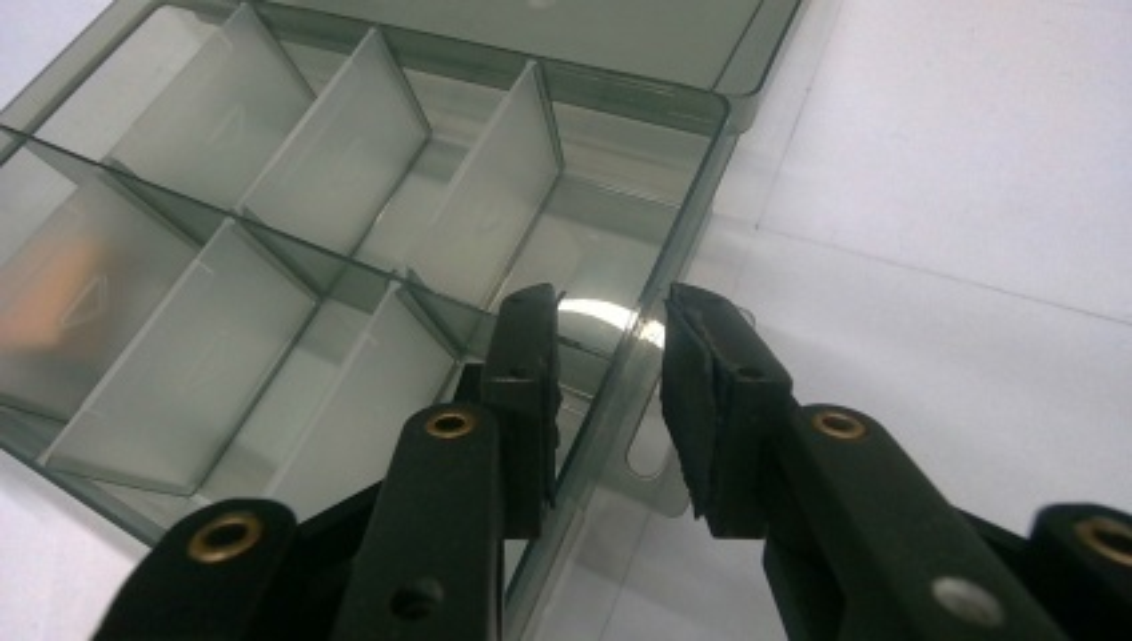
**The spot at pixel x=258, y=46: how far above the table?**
Its height is 31 millimeters.

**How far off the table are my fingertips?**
The drop is 34 millimeters.

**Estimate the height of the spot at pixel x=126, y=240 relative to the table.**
It's 24 millimeters up.

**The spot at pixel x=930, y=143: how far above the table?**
It's 0 millimeters up.

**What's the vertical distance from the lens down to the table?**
The camera is at 139 millimeters.

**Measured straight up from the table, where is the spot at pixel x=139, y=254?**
It's 19 millimeters up.

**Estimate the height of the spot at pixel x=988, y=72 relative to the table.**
It's 0 millimeters up.

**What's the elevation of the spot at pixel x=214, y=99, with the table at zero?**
Its height is 30 millimeters.

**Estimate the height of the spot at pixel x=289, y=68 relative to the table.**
Its height is 20 millimeters.

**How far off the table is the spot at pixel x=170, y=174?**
Its height is 27 millimeters.

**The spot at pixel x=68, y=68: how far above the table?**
Its height is 37 millimeters.

